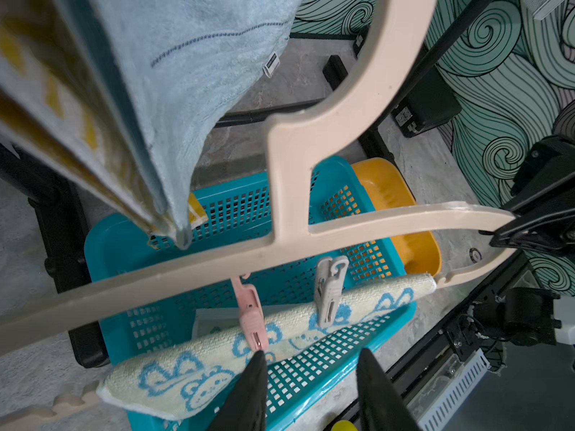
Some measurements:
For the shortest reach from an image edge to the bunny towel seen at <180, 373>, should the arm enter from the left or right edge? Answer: Left.
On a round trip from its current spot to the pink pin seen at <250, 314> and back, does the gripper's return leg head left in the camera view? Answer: No.
